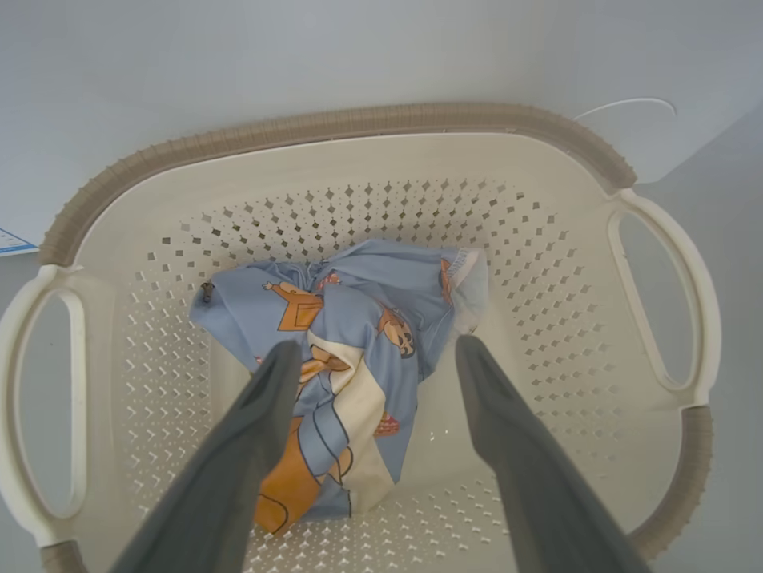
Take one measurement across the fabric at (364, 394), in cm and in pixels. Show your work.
True size: about 15.1 cm
Edge pixels: (330, 259), (389, 488)
Apparent size = sqrt((389 - 330)^2 + (488 - 259)^2) = 236 px
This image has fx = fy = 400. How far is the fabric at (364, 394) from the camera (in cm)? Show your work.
Depth = focal length * true size / apparent size = 400 * 15.1 / 236 = 25.6 cm
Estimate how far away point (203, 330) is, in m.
0.252
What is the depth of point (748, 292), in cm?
31.2
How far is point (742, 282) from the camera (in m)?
0.315
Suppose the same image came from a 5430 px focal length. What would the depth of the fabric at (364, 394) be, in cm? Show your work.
Depth = focal length * true size / apparent size = 5430 * 15.1 / 236 = 347.4 cm
